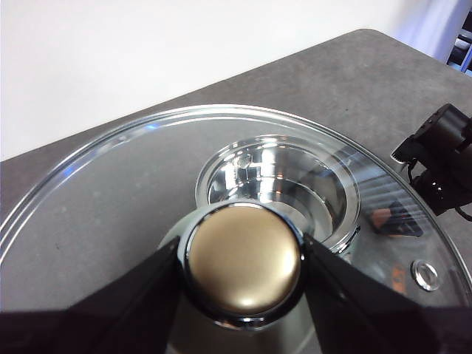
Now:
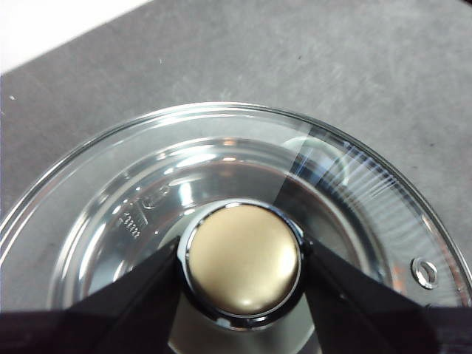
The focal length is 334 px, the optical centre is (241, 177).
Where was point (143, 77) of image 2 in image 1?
hidden
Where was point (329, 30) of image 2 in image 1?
[371, 95]
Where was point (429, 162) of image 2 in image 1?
hidden
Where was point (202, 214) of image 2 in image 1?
moved
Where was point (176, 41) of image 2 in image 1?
[265, 93]
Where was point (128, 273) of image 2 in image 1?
on the gripper
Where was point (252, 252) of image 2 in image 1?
moved
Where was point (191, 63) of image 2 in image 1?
[273, 106]
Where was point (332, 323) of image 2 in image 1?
on the gripper
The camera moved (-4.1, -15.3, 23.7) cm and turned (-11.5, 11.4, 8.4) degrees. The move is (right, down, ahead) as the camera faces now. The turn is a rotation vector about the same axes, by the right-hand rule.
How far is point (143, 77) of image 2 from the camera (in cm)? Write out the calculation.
Match in image 1: hidden, so can't triangulate
Depth ≈ 51.8 cm
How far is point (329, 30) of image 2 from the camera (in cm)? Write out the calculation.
Match in image 1: (371, 95)
Lens distortion: small
Without the rotation = (371, 95) rotated by (11.5, -11.4, -8.4) degrees = (288, 12)
Shift in x = 288 − 329 = -41 px
Pixels from centre = 288 − 241 = 47 px
Depth = (focal length × move right − pixels from centre × move ahead) ÷ shift = (334 × (-4.1) − 47 × 23.7) ÷ (-41) = (-1369.4 − 1113.9) ÷ (-41) = -2483.3 ÷ (-41) = 60.6 cm
